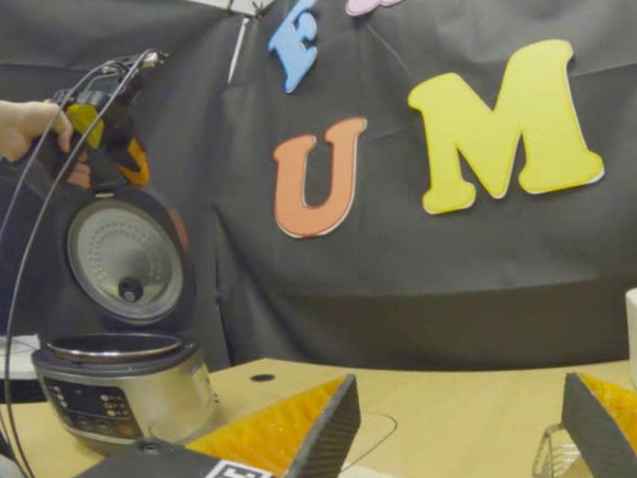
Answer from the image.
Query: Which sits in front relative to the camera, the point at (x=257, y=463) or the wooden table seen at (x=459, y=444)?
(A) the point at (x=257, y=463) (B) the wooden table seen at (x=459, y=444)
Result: A
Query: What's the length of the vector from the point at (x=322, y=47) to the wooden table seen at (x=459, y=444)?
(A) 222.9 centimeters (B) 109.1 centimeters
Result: B
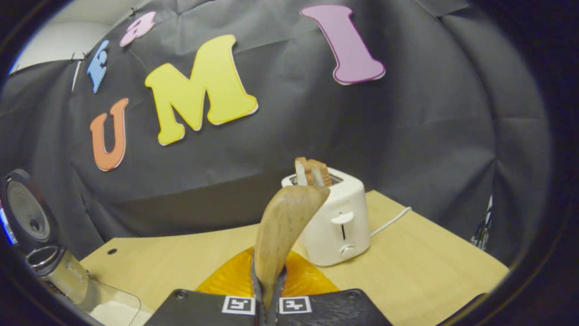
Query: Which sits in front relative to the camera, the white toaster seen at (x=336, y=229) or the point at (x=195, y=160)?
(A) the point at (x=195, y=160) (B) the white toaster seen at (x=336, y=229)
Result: B
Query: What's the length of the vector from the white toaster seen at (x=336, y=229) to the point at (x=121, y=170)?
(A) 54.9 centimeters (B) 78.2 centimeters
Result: B
